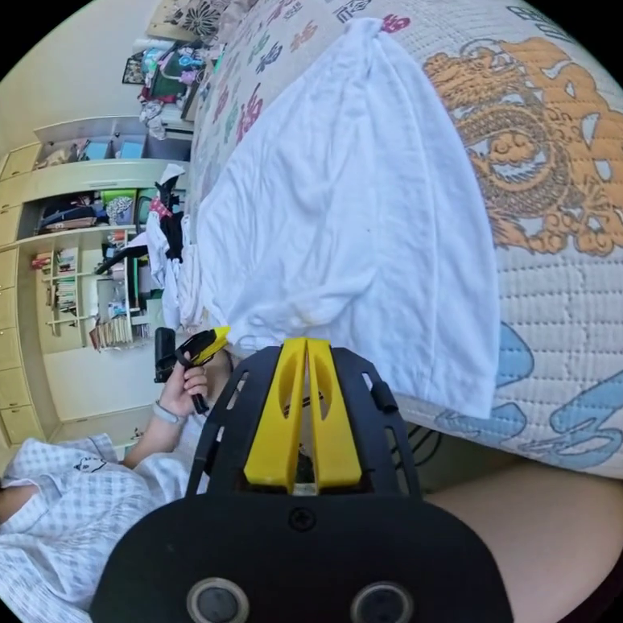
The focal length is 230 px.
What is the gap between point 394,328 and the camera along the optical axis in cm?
14.8

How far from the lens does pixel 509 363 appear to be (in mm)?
93

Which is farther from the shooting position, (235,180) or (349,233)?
(235,180)

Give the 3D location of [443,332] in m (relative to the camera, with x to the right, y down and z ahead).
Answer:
(0.077, 0.010, 0.120)

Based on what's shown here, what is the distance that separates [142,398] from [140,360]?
541mm

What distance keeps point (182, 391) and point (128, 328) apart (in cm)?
233.5

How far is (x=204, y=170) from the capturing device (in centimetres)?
59.9

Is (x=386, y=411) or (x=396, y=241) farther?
(x=396, y=241)

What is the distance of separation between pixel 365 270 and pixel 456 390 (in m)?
0.102

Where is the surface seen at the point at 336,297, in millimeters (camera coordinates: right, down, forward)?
(20, -12, 184)

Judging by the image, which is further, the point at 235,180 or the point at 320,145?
the point at 235,180

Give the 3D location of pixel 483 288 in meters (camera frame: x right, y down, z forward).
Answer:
(0.092, -0.016, 0.103)

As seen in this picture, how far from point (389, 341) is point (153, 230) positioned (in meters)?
0.913

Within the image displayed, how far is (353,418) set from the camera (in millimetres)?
73

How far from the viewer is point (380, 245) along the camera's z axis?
0.510ft

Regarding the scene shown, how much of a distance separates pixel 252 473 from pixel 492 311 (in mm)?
132

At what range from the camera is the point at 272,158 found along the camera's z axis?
268 mm

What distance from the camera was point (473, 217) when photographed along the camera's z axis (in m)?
0.105

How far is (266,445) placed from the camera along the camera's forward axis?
6.3 centimetres

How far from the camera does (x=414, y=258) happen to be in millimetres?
135

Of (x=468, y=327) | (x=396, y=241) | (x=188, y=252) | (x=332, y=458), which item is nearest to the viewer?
(x=332, y=458)

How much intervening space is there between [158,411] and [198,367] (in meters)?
0.131

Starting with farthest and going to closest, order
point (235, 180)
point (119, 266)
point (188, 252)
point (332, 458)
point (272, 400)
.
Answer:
point (119, 266) > point (188, 252) > point (235, 180) > point (272, 400) > point (332, 458)
